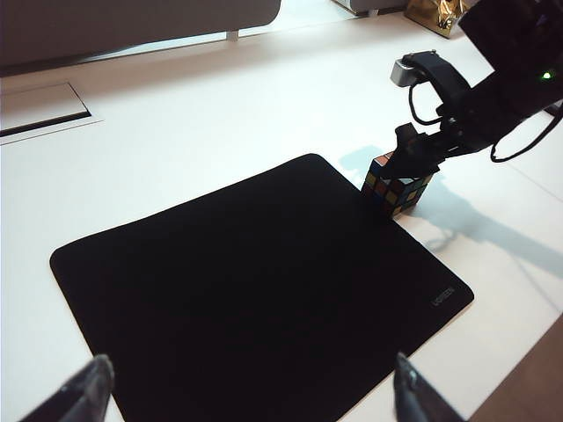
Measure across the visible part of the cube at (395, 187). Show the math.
Actual size ≈ 7.9 cm
Endpoints: (368, 172), (418, 200)
Apparent size = sqrt((418 - 368)^2 + (200 - 172)^2) = 57 px
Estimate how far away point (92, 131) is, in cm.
53.6
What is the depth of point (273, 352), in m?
0.370
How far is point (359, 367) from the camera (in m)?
0.375
